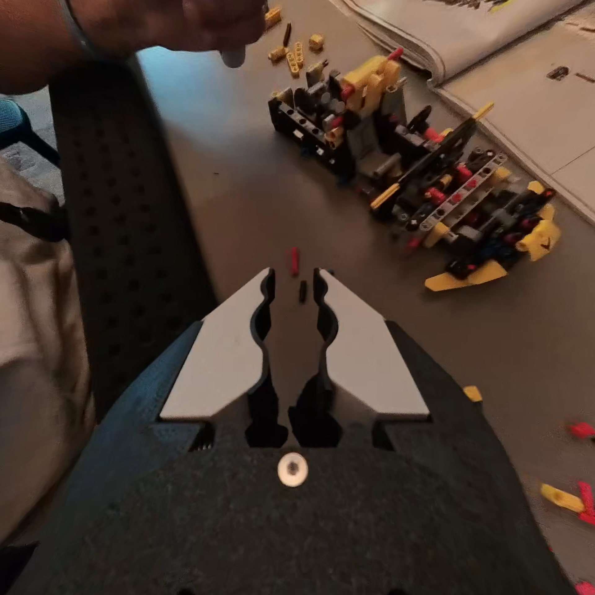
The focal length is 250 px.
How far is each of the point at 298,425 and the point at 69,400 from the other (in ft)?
0.610

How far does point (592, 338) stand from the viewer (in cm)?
16.6

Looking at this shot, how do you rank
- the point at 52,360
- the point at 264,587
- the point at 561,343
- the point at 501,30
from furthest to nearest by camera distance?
the point at 501,30 > the point at 52,360 > the point at 561,343 > the point at 264,587

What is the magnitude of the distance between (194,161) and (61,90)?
0.176 m

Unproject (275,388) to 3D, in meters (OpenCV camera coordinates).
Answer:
(-0.016, 0.065, 0.179)

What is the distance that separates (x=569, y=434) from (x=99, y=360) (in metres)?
0.310

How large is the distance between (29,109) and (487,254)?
7.033 ft

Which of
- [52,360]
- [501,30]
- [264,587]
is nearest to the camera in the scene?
[264,587]

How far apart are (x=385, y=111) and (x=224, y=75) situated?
20.5cm

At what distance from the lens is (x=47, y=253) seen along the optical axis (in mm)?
230

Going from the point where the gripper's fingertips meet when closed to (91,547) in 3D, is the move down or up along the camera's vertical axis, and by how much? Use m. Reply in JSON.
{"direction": "down", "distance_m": 0.056}

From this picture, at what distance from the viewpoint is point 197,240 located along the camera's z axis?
8.71 inches

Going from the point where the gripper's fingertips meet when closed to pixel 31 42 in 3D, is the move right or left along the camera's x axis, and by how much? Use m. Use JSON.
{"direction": "left", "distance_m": 0.254}

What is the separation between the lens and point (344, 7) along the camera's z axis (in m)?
0.285

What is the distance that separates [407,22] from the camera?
0.252 meters

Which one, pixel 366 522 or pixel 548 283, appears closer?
pixel 366 522

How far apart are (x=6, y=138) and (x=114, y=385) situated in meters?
0.406

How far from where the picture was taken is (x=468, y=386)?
0.166 meters

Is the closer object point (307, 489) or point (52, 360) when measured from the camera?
point (307, 489)

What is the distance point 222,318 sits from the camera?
3.78 inches

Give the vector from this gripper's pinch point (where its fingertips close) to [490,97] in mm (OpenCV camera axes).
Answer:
(174, -165, 72)

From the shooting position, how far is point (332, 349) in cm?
8.3

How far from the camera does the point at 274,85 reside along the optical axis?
0.868 feet

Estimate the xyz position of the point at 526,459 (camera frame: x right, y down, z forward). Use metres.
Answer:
(0.139, 0.098, 0.152)

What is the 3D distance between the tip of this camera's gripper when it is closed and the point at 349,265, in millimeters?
64

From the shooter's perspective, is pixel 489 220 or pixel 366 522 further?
pixel 489 220

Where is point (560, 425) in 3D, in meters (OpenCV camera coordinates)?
(0.163, 0.080, 0.155)
